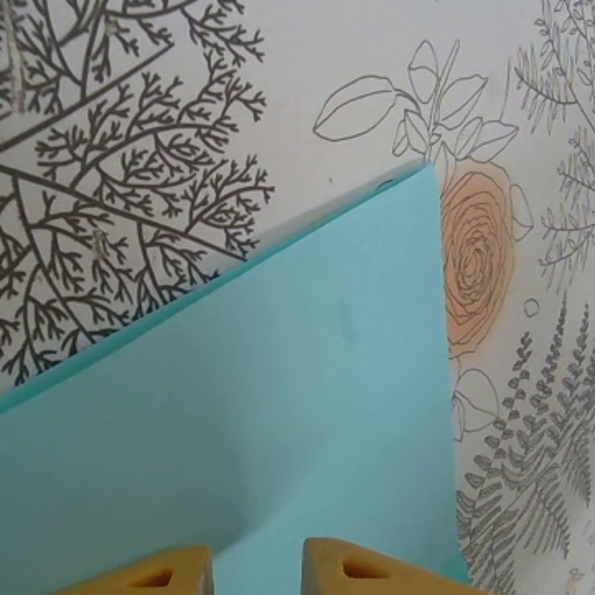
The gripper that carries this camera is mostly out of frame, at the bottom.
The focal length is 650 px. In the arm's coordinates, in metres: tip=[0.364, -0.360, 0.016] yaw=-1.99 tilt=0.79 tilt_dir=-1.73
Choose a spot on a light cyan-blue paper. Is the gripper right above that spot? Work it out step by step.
Light cyan-blue paper: pixel (271, 414)
Going straight down, the gripper lands at: (232, 558)
Offset right in the picture ≈ 0.009 m
Offset up in the picture ≈ 0.020 m
Picture right, in the arm's axes = (cos(yaw), sin(yaw)) = (cos(-1.99), sin(-1.99)) = (-0.407, -0.913)
Picture up, in the arm's axes = (-sin(yaw), cos(yaw)) = (0.913, -0.407)
Move = offset right * picture right + offset up * picture up = 0.009 * (-0.407, -0.913) + 0.020 * (0.913, -0.407) = (0.015, -0.016) m
Goal = tip + move = (0.364, -0.360) + (0.015, -0.016) = (0.379, -0.376) m
Length of the move = sqrt(0.015^2 + (-0.016)^2) = 0.022 m
Lined up (within 0.02 m)? 0.022 >= 0.02, so no
